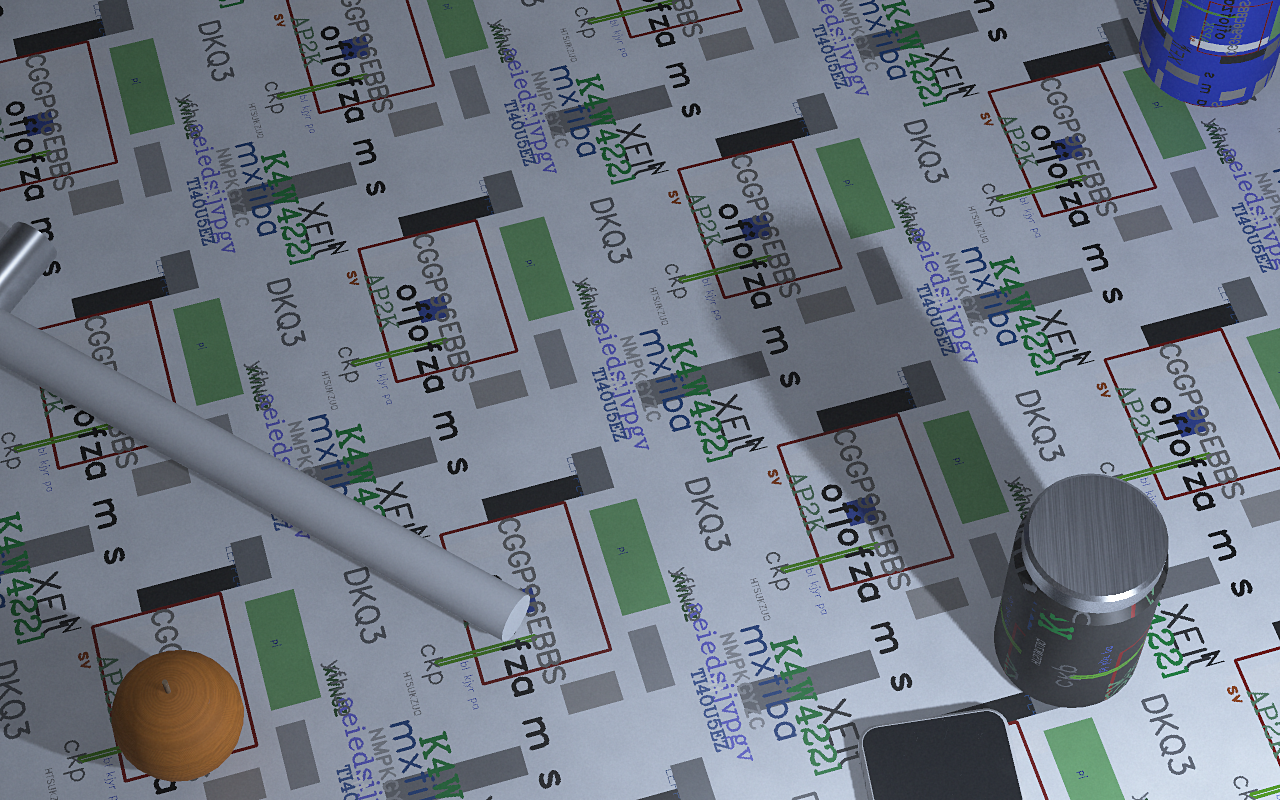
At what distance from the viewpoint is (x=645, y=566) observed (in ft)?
4.434

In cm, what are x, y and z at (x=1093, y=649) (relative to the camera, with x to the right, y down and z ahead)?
(20.1, 11.1, 124.9)

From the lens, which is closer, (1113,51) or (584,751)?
(584,751)

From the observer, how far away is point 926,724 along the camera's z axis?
4.266ft

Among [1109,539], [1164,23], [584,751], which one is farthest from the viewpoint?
[1164,23]

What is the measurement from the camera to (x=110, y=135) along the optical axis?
1.480 metres

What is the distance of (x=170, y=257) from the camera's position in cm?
144.2

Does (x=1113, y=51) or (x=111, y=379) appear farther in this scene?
(x=1113, y=51)

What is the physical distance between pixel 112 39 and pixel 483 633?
40.9cm

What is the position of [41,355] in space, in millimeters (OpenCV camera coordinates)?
(-295, -22, 1385)

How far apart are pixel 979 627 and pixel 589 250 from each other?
28.4 cm

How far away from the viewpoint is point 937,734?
129.8cm

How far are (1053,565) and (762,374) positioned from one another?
0.767 ft

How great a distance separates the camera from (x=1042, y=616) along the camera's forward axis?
1238 mm

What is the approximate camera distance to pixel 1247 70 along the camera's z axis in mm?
1448

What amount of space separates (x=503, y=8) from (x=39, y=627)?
0.423m

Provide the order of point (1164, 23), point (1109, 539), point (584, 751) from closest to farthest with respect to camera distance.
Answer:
point (1109, 539) → point (584, 751) → point (1164, 23)

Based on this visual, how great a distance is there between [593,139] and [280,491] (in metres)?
0.266

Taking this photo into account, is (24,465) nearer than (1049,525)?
No

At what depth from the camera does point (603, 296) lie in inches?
56.18

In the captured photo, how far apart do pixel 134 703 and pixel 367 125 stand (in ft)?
1.198

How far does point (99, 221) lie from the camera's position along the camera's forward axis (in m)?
1.454

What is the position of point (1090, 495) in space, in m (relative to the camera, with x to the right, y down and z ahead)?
(0.198, 0.042, 1.237)
